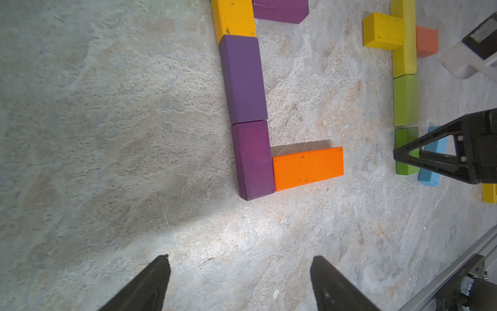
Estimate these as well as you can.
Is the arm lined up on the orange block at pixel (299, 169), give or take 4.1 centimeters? no
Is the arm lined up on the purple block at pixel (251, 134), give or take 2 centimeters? no
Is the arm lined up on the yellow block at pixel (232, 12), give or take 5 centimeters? no
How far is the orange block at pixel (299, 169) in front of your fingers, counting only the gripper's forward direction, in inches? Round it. 3 inches ahead.
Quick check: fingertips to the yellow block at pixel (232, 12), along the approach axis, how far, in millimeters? Around 96 millimeters to go.
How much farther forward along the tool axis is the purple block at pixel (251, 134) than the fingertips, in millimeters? Approximately 70 millimeters.
